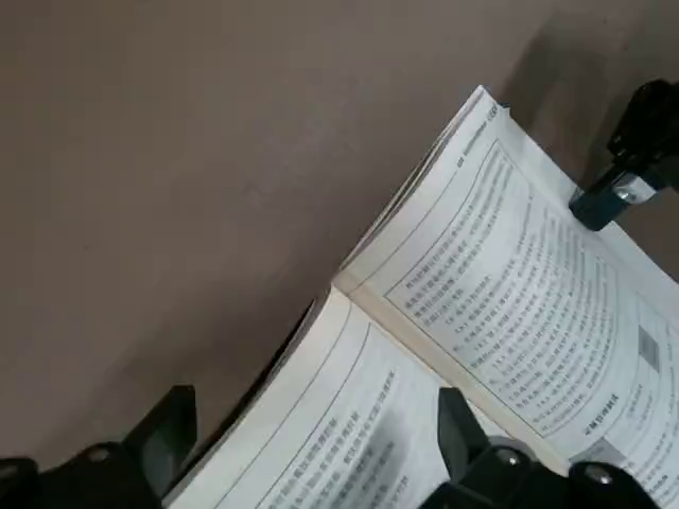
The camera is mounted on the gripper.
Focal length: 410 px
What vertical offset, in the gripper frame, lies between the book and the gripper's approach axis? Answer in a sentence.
Offset is 3.1 centimetres up.

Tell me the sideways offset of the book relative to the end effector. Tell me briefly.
Approximately 7.2 centimetres to the right.

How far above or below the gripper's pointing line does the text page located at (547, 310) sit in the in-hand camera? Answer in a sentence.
Offset is 1.8 centimetres up.

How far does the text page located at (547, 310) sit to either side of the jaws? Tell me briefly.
Roughly 11.4 centimetres to the right.

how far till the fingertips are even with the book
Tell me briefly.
5.0 centimetres or so.

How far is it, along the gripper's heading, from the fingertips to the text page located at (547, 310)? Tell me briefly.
5.9 centimetres or so.

